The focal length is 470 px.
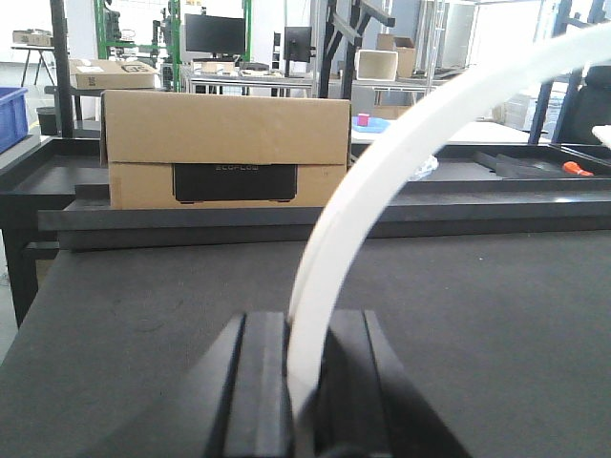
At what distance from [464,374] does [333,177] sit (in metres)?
0.461

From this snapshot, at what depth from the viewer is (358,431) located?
0.074 metres

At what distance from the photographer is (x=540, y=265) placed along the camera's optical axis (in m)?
0.936

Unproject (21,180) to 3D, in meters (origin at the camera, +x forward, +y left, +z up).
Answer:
(1.313, 0.749, 0.080)

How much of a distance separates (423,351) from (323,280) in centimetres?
62.0

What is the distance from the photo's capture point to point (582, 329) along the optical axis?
2.416ft

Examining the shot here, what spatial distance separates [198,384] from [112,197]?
33.28 inches

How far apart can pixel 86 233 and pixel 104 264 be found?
0.072 m

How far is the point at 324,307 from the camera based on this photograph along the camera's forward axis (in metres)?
0.093

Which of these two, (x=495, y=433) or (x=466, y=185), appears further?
(x=466, y=185)

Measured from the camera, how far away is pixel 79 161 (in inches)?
59.68

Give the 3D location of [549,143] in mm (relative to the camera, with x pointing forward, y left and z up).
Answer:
(2170, -1168, 302)

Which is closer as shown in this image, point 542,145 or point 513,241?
point 513,241

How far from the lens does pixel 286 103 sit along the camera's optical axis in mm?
892

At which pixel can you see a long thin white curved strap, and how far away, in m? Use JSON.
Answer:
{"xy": [382, 182], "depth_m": 0.091}

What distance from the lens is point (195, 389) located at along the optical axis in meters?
0.079

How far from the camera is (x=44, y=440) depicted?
487mm

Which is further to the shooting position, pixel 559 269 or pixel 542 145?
pixel 542 145
